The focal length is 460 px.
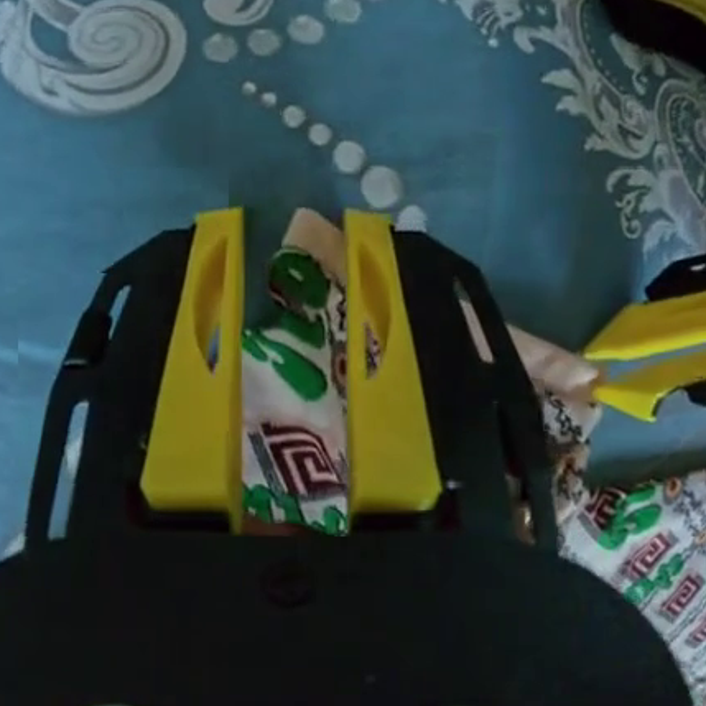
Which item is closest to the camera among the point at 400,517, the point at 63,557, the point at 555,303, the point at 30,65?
the point at 63,557

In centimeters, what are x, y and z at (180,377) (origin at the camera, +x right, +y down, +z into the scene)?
(-3.0, 0.5, 7.9)

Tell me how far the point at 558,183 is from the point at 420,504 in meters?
0.201

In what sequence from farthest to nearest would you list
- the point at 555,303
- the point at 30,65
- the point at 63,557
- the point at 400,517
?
the point at 555,303, the point at 30,65, the point at 400,517, the point at 63,557

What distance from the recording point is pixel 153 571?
53 millimetres

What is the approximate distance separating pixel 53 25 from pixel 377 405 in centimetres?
20.4

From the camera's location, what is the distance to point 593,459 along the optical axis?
235mm

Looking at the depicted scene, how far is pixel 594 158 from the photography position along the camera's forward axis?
0.725 ft

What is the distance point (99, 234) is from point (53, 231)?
0.019 m

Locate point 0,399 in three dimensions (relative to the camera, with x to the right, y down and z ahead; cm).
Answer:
(-13.5, 2.6, 15.1)

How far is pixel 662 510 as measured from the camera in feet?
0.807

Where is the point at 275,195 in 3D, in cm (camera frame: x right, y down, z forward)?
(-3.0, -6.2, 17.5)

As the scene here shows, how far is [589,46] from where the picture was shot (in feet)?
0.714

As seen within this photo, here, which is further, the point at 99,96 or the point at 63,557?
the point at 99,96

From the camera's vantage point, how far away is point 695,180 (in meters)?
0.250

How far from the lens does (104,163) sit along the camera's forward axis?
0.503ft

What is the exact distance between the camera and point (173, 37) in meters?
0.155

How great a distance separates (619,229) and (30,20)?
1.032ft

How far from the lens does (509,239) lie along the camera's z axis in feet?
0.683

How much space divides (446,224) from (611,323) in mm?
106

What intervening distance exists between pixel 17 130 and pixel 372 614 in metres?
0.200

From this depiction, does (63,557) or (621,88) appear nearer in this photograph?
(63,557)
